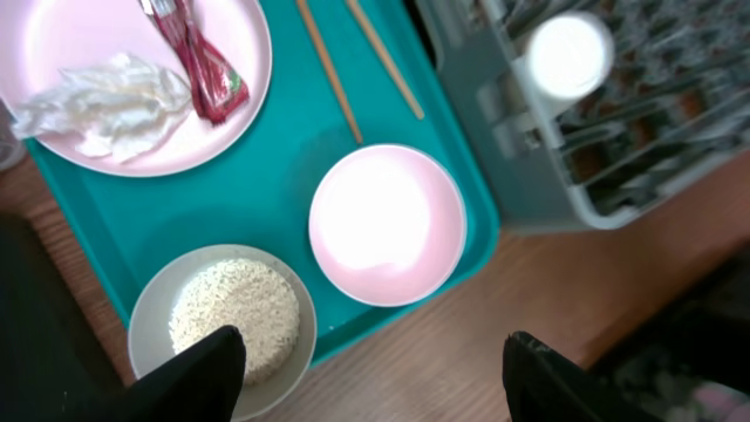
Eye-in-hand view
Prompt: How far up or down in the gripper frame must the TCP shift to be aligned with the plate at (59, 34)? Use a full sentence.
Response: The gripper's vertical error to the plate at (59, 34), expressed in its own frame, is 2.7 inches up.

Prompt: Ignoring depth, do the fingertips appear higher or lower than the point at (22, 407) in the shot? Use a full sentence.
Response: The fingertips are higher in the shot.

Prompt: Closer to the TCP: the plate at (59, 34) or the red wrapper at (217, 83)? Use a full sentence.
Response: For the plate at (59, 34) versus the red wrapper at (217, 83), the item nearer the tool tip is the red wrapper.

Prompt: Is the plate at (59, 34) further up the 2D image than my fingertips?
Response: Yes.

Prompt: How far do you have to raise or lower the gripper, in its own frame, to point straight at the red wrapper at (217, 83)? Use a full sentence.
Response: The gripper's vertical error to the red wrapper at (217, 83), expressed in its own frame, is 1.3 inches up.

